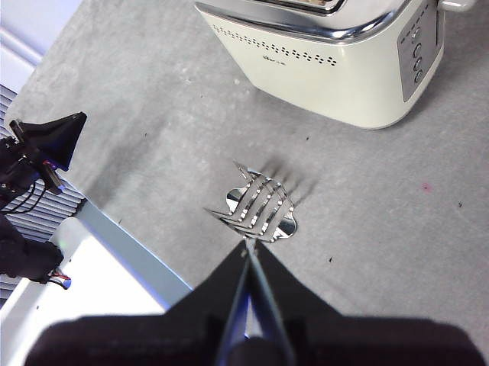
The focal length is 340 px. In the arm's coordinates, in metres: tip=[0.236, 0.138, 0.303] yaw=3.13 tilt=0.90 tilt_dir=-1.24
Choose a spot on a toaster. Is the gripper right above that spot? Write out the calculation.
Toaster: pixel (354, 61)
Going straight down, the gripper lands at: (354, 323)
Error right in the picture ≈ 0.044 m
Error up in the picture ≈ 0.203 m
Picture right, in the arm's axes = (cos(yaw), sin(yaw)) = (cos(3.13), sin(3.13)) = (-1.000, 0.012)
Picture up, in the arm's axes = (-sin(yaw), cos(yaw)) = (-0.012, -1.000)
Move = error right × picture right + error up × picture up = 0.044 × (-1.000, 0.012) + 0.203 × (-0.012, -1.000) = (-0.046, -0.202) m
Goal = tip + move = (0.236, 0.138) + (-0.046, -0.202) = (0.190, -0.064) m
Length of the move = √((-0.046)² + (-0.202)²) = 0.207 m
Lined up (within 0.02 m)? 0.207 ≥ 0.02, so no
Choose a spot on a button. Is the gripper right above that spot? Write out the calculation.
Button: pixel (416, 51)
Going straight down, the gripper lands at: (354, 323)
Error right in the picture ≈ 0.099 m
Error up in the picture ≈ 0.230 m
Picture right, in the arm's axes = (cos(yaw), sin(yaw)) = (cos(3.13), sin(3.13)) = (-1.000, 0.012)
Picture up, in the arm's axes = (-sin(yaw), cos(yaw)) = (-0.012, -1.000)
Move = error right × picture right + error up × picture up = 0.099 × (-1.000, 0.012) + 0.230 × (-0.012, -1.000) = (-0.102, -0.229) m
Goal = tip + move = (0.236, 0.138) + (-0.102, -0.229) = (0.134, -0.091) m
Length of the move = √((-0.102)² + (-0.229)²) = 0.251 m
Lined up (within 0.02 m)? 0.251 ≥ 0.02, so no
